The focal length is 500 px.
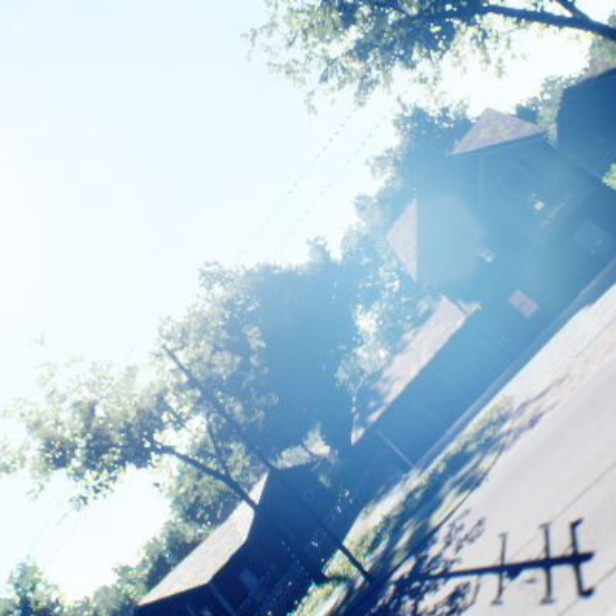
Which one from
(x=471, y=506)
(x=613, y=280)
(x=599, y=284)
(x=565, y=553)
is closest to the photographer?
(x=565, y=553)

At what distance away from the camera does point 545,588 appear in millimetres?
9019

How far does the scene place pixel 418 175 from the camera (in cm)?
2834

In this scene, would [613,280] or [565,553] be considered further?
[613,280]

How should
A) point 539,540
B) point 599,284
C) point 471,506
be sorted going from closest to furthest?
1. point 539,540
2. point 471,506
3. point 599,284

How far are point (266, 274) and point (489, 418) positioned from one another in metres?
41.0

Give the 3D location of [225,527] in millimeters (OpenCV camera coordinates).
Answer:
(-6344, 16629, 41909)

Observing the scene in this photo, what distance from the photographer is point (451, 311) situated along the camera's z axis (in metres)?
30.3

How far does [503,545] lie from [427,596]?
303cm

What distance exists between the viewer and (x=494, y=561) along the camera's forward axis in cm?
1163

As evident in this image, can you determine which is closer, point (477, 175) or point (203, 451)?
point (477, 175)

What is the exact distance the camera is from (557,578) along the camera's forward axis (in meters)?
8.90

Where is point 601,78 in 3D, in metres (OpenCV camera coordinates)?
(31.32, -24.51, 48.74)

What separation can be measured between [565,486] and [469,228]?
19375mm

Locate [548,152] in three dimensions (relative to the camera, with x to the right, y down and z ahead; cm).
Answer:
(1322, -858, 2575)

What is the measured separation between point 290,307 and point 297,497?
42.2 meters

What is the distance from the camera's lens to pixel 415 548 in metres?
17.8

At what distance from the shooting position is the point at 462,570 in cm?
1289

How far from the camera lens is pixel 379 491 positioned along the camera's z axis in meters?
36.2

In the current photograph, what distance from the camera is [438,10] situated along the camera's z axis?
1918cm

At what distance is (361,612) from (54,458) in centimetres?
2002

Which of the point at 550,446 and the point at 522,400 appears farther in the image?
the point at 522,400

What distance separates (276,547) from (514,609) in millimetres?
31364
